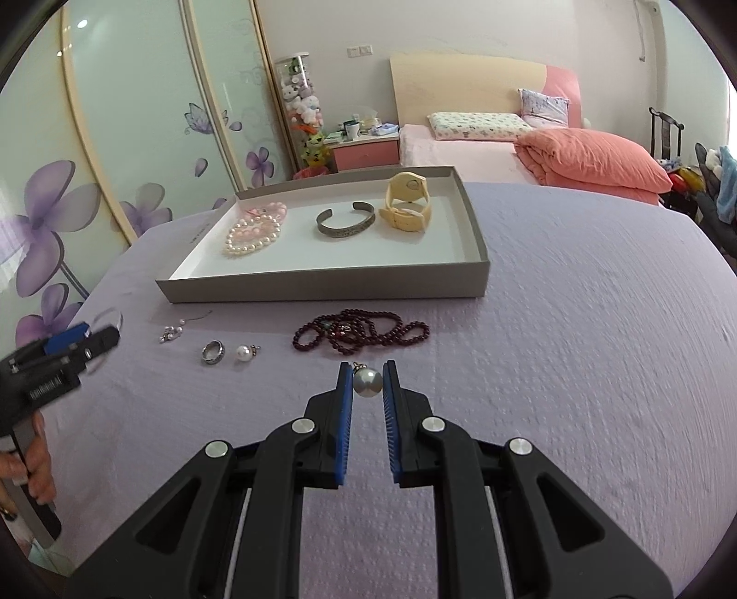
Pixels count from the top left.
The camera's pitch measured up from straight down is 45°.
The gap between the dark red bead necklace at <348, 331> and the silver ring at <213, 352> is 6 centimetres.
